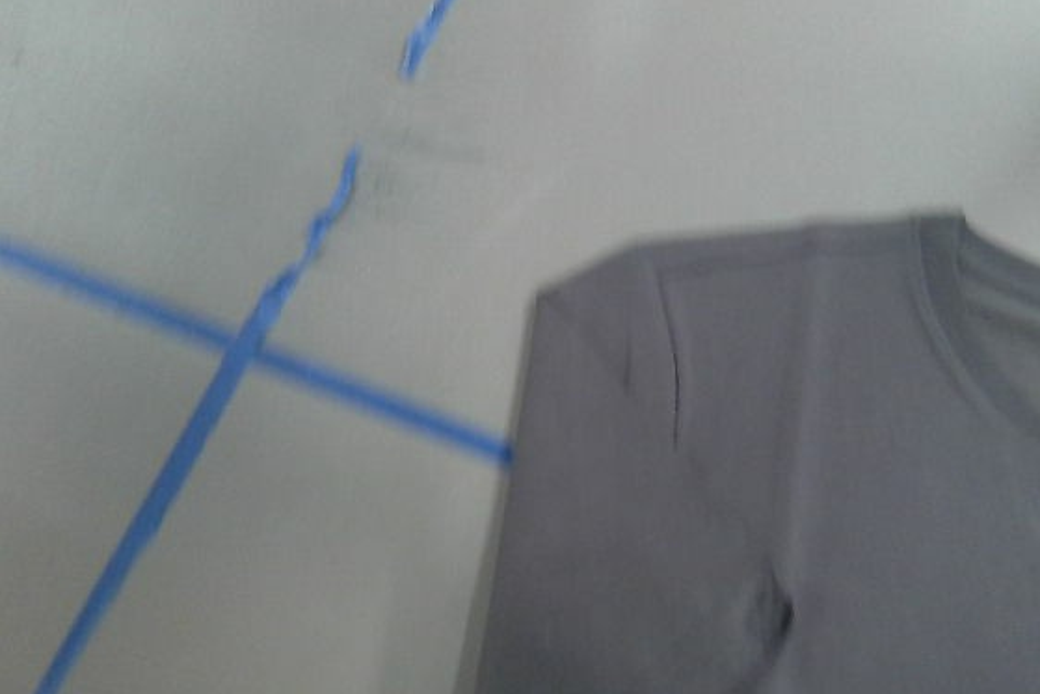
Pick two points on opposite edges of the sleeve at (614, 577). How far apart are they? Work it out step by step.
Actual size ≈ 10.7 cm
Endpoints: (500, 558), (784, 606)
Size in pixels = √((784 - 500)² + (606 - 558)²) = 288 px
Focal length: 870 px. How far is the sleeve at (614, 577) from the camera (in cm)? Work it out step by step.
Distance from the camera = focal length × actual size / size in pixels = 870 × 10.7 / 288 = 32.3 cm
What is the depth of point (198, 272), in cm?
33.6
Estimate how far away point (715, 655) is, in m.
0.31
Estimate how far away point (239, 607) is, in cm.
29.4
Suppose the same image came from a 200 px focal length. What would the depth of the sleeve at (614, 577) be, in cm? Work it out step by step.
Distance from the camera = focal length × actual size / size in pixels = 200 × 10.7 / 288 = 7.4 cm
